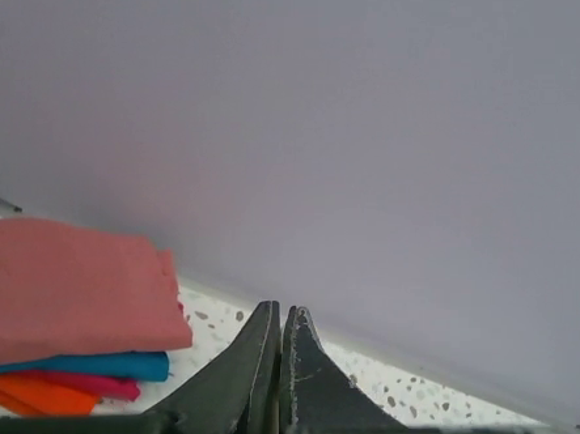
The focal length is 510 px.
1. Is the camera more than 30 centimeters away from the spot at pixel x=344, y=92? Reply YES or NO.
YES.
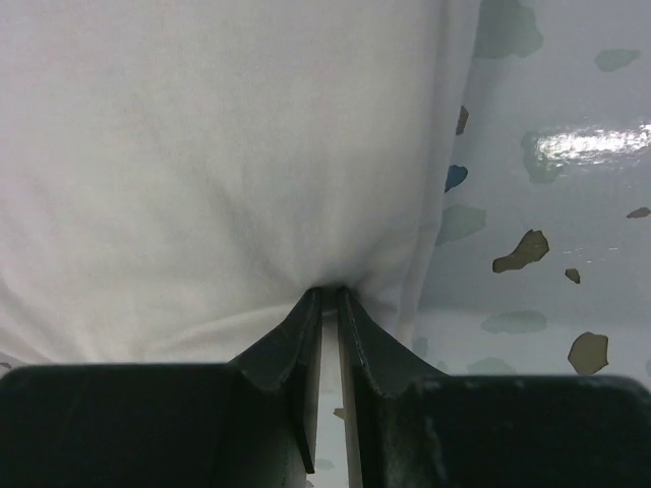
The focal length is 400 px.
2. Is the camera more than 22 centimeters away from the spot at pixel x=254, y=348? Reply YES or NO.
NO.
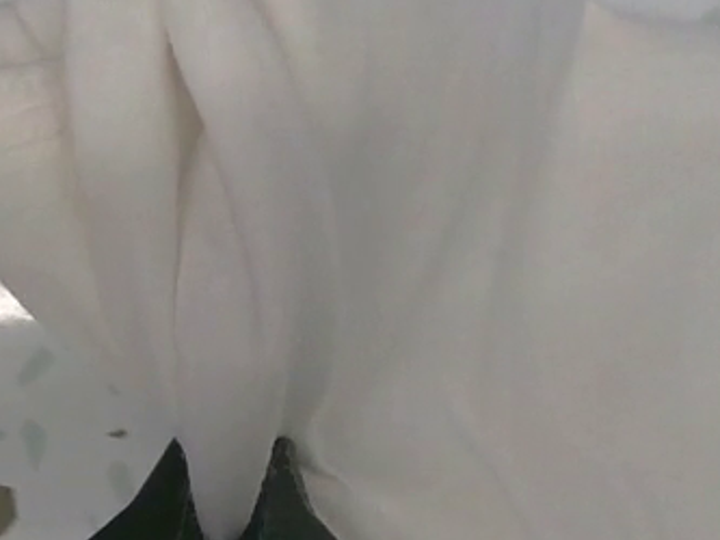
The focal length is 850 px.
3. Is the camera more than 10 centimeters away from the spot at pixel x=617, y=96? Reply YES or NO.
YES.
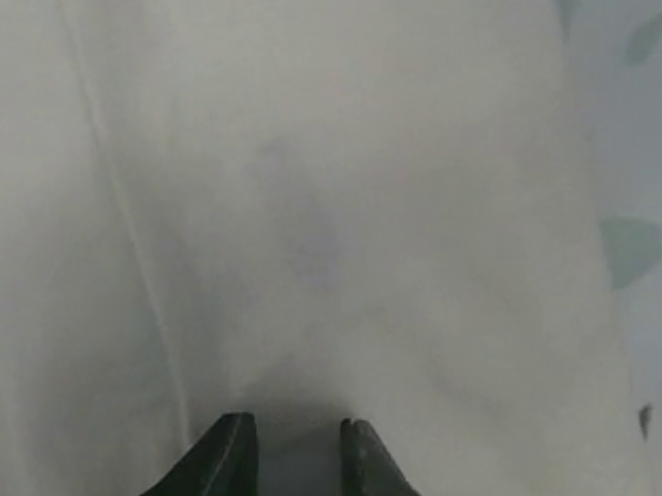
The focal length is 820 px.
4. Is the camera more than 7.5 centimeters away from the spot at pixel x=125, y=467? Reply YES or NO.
YES.
